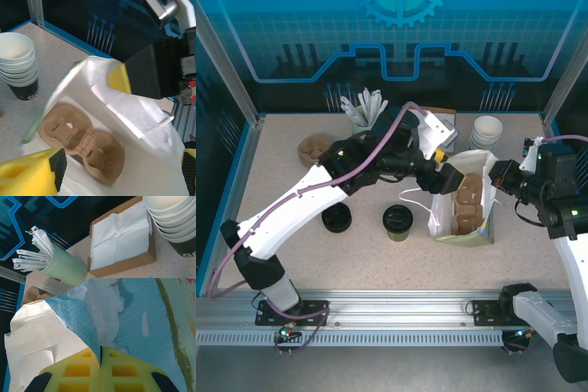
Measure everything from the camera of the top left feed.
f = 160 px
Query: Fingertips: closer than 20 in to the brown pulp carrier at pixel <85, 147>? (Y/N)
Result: Y
